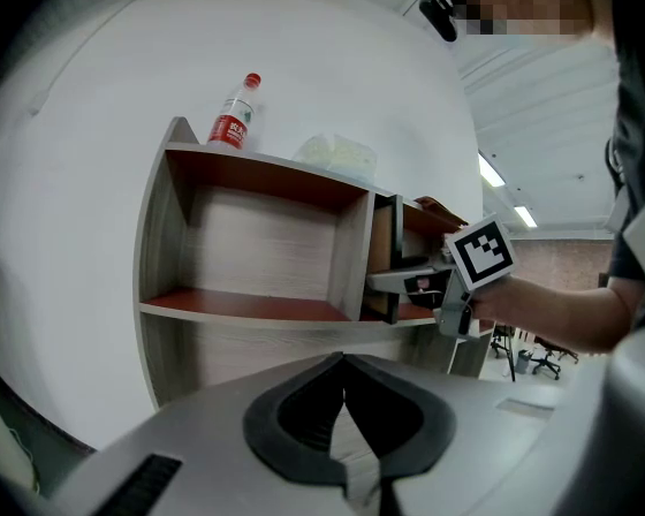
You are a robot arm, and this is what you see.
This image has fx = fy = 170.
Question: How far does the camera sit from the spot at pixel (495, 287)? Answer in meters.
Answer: 0.160

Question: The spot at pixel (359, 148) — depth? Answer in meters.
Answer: 0.278

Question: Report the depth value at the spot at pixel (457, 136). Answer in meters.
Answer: 0.537

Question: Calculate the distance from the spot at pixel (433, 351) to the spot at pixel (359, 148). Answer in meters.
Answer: 0.528

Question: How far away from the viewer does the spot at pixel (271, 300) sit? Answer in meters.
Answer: 0.315

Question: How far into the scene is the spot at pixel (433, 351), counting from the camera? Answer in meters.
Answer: 0.386

